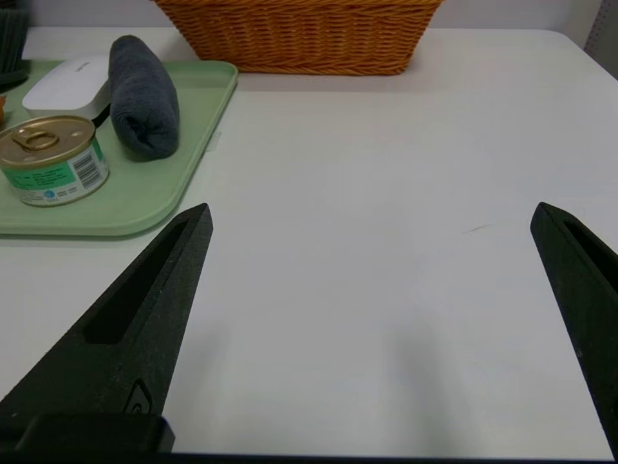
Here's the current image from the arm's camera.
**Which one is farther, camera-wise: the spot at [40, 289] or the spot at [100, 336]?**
The spot at [40, 289].

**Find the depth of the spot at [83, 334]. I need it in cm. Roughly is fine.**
Around 8 centimetres.

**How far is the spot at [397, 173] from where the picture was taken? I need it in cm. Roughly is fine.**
Around 31 centimetres.

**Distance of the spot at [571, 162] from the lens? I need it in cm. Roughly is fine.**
Around 31 centimetres.

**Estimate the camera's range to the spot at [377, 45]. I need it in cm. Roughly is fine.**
Around 41 centimetres.

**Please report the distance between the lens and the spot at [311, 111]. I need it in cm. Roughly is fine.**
Around 39 centimetres.

